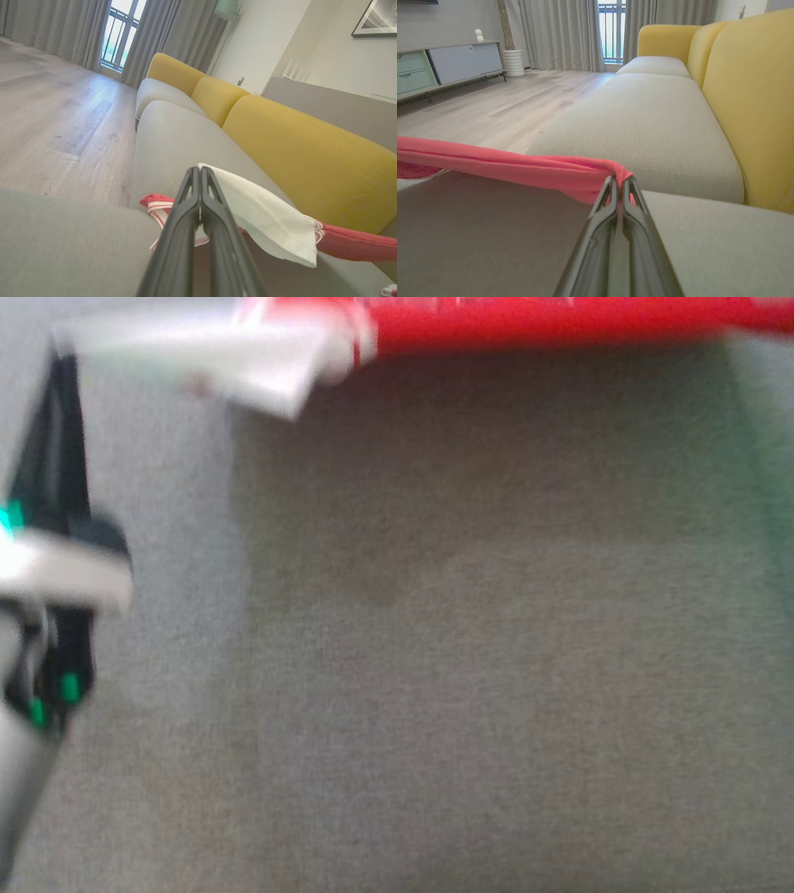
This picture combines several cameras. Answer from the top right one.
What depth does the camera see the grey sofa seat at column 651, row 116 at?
62.9 cm
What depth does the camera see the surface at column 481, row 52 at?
253.5 cm
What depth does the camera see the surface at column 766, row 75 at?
43.3 cm
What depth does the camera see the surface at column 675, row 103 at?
74.8 cm
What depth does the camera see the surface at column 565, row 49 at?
362.3 cm
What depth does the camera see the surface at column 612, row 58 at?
359.8 cm
